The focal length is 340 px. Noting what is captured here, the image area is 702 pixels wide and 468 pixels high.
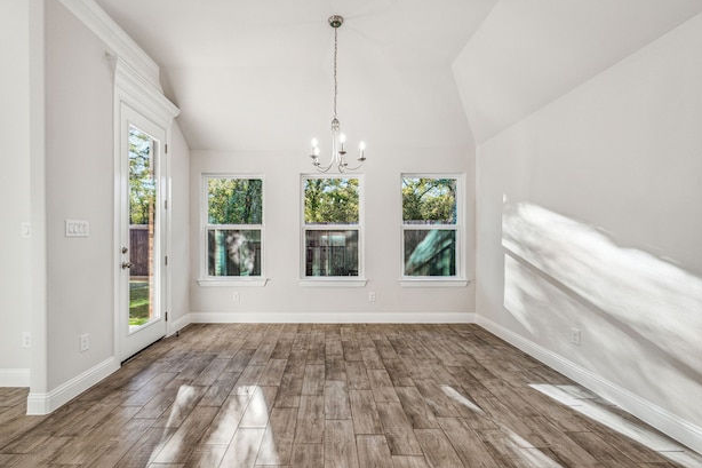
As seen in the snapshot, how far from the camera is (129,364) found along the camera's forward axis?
3.10 metres

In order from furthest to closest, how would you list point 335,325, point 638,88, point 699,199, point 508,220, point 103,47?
point 335,325
point 508,220
point 103,47
point 638,88
point 699,199

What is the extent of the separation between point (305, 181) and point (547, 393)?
11.8ft

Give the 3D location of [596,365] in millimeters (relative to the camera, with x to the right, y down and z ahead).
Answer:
(1850, 994, 2597)

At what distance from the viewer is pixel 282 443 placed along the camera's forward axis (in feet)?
6.34

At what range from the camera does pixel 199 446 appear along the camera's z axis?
1885mm

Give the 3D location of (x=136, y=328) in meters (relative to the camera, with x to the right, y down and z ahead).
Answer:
(-2.10, 0.93, 3.32)

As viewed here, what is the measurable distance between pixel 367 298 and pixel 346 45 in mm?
3032

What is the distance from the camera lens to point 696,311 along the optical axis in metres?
1.93

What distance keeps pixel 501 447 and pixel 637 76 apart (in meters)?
2.52

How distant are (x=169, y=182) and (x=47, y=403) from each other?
2478mm

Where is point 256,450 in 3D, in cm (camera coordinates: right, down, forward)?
(-52, 119, 186)

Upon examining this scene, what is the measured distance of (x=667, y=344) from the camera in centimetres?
208

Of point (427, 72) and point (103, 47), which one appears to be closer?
point (103, 47)

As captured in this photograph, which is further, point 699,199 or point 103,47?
point 103,47

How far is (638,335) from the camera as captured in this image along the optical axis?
2.26m

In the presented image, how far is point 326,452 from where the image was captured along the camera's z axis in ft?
6.08

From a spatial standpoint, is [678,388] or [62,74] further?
[62,74]

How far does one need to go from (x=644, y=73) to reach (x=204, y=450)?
11.6 ft

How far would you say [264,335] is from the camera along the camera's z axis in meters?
4.05

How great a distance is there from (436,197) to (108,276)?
386 centimetres

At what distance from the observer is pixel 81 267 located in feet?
8.40

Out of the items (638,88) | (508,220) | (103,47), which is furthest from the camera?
(508,220)
